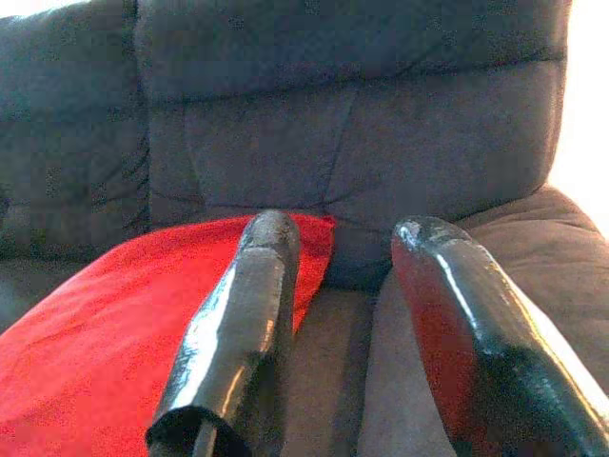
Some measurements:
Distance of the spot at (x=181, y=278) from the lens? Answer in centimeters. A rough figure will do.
45 centimeters.

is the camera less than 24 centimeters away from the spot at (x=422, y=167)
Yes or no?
No.

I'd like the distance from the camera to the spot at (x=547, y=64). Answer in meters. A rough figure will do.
0.47 meters.

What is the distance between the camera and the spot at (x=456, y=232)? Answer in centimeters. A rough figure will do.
8 centimeters.

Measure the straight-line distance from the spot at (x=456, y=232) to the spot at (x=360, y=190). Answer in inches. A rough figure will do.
18 inches.

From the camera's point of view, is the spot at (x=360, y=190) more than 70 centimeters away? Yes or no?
No.

